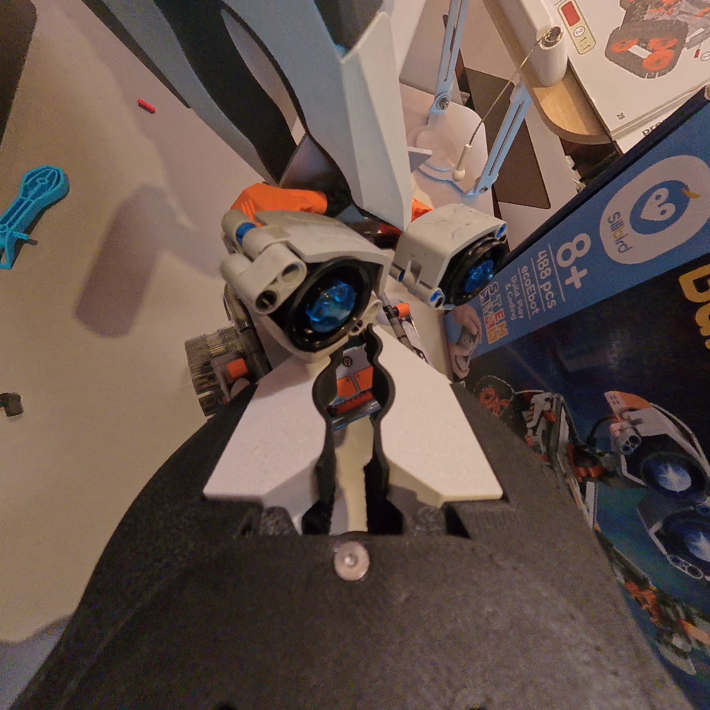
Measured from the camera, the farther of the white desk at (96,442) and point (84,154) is point (84,154).
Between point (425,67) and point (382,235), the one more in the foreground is point (382,235).
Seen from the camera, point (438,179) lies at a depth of 0.381 m.
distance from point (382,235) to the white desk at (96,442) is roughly 0.247 m
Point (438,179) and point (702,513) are 0.389 m apart.
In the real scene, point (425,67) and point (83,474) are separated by 0.636 m, point to point.
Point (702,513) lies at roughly 0.124 m from the camera.
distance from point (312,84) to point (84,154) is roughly 0.335 m
